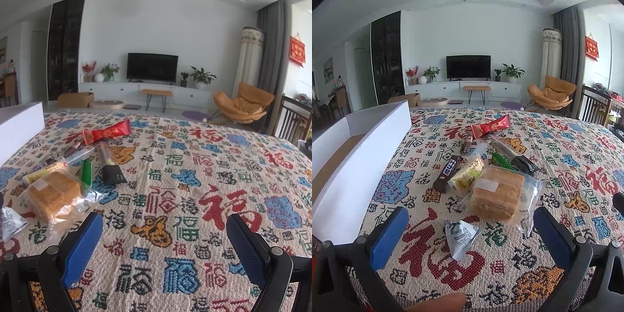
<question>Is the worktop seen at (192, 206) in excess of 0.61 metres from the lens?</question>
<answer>No</answer>
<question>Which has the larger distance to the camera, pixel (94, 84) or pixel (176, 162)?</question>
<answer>pixel (94, 84)</answer>
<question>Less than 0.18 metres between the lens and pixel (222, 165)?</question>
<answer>No</answer>
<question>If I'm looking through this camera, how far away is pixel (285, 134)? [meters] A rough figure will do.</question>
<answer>1.81</answer>
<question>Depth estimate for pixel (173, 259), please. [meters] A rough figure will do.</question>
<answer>0.18</answer>
